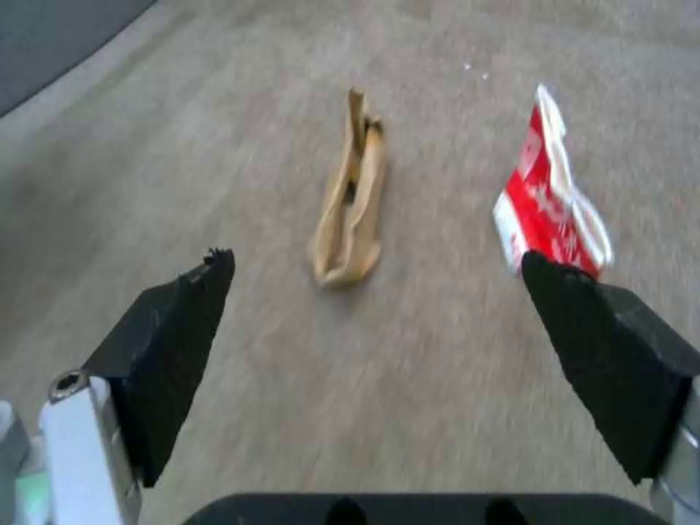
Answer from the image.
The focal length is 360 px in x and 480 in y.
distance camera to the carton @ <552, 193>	30.5 cm
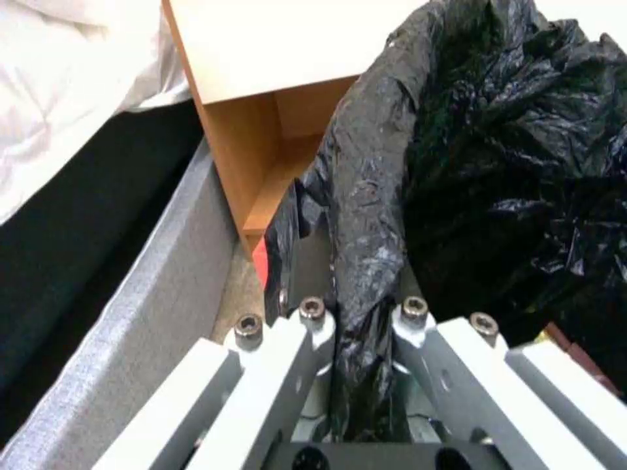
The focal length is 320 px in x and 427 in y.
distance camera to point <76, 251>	38.4 cm
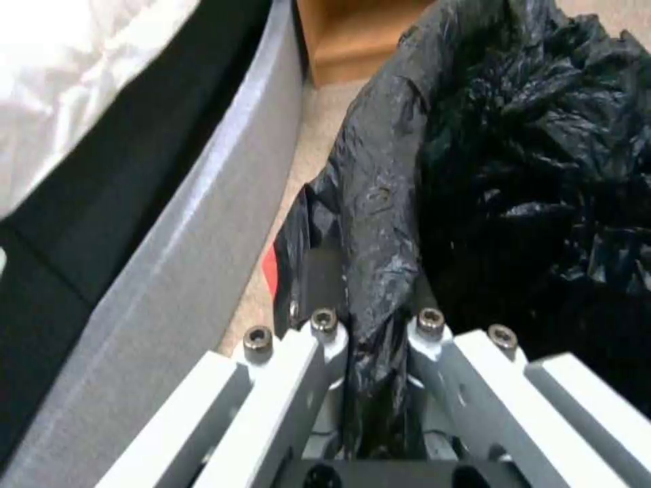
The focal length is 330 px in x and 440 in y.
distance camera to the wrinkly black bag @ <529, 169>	17.6 cm
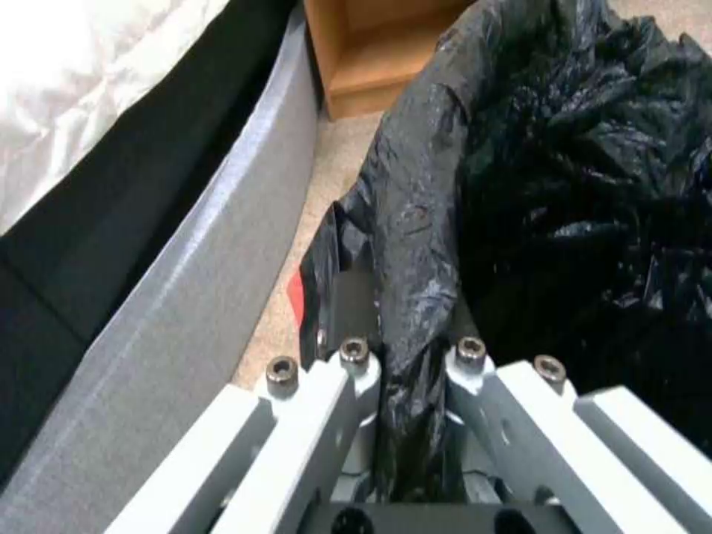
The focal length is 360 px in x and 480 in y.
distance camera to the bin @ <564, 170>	17.5 cm
